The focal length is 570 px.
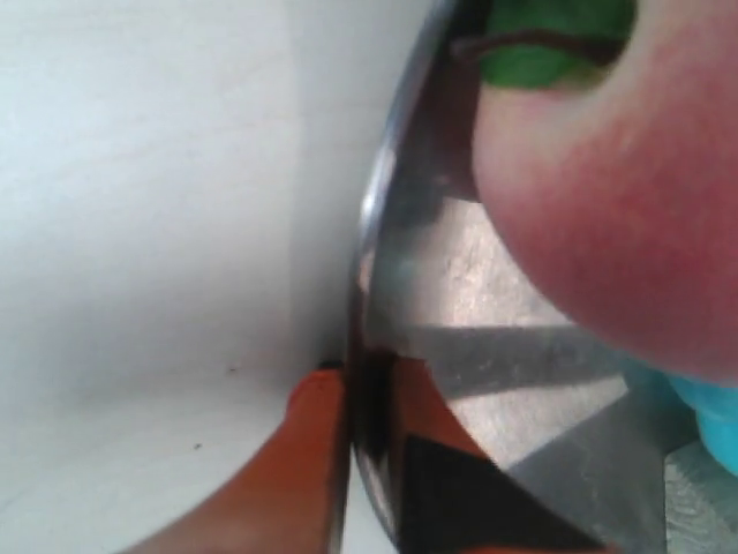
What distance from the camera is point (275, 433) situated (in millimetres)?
87

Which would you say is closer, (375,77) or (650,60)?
(650,60)

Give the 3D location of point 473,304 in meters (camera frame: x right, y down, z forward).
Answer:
(0.022, 0.011, 0.118)

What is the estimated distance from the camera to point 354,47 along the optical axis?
0.320 feet

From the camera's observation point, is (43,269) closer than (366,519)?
Yes

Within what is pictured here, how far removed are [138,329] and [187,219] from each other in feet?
0.075

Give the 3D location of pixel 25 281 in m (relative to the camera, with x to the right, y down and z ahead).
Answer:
(-0.057, 0.005, 0.096)

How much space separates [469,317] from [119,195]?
71 mm

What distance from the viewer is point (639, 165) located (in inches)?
2.66

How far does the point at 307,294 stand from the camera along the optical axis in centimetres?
11.3

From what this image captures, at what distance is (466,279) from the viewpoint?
11.5cm

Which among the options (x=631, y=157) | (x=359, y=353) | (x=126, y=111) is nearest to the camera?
(x=631, y=157)

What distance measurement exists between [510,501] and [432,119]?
0.062m

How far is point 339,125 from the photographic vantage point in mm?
102

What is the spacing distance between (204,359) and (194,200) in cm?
3.2

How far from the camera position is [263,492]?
0.232 feet

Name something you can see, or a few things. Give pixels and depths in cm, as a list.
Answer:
- peach (612, 196): 6.9 cm

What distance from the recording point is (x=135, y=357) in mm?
107
